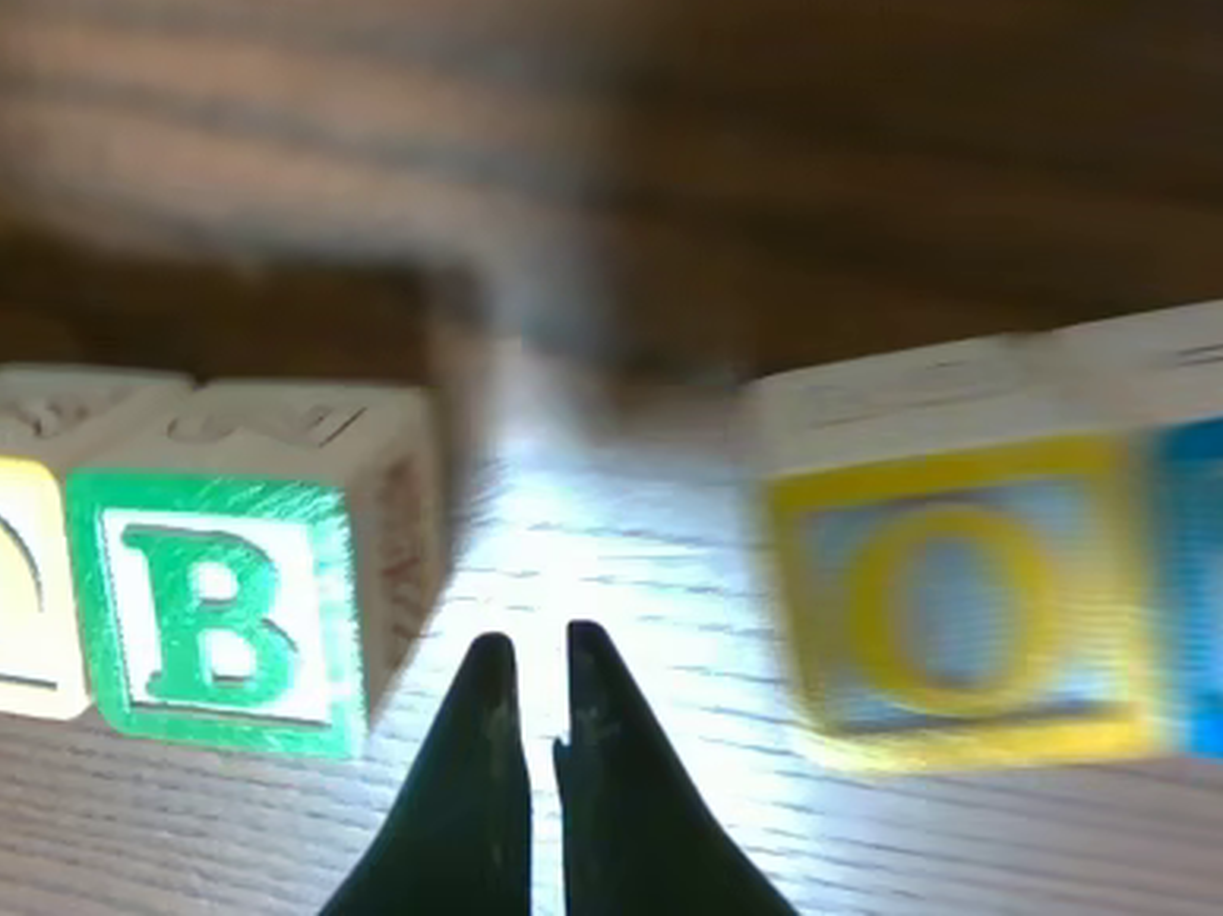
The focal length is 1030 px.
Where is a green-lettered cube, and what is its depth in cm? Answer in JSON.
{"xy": [257, 548], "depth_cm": 9.8}
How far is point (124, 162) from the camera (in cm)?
12.4
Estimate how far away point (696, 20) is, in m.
0.106
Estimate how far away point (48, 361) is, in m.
0.133
